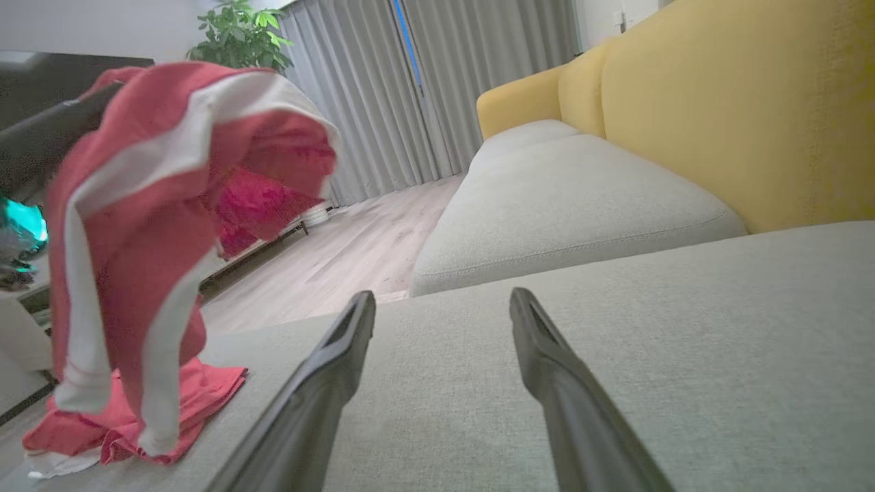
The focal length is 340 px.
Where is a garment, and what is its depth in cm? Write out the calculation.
Position in the image: (205, 120)
Edges: (67, 410), (244, 70)
Size in the image = √((244 - 67)² + (410 - 70)²) = 383 px
Actual size ≈ 18.1 cm
Depth = focal length · actual size / size in the image = 340 · 18.1 / 383 = 16.1 cm
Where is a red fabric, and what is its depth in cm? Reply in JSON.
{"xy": [68, 432], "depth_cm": 30.2}
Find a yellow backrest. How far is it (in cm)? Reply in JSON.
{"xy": [739, 76], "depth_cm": 47.2}
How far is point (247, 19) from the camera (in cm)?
268.6
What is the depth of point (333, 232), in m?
2.797
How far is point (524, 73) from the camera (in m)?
3.058
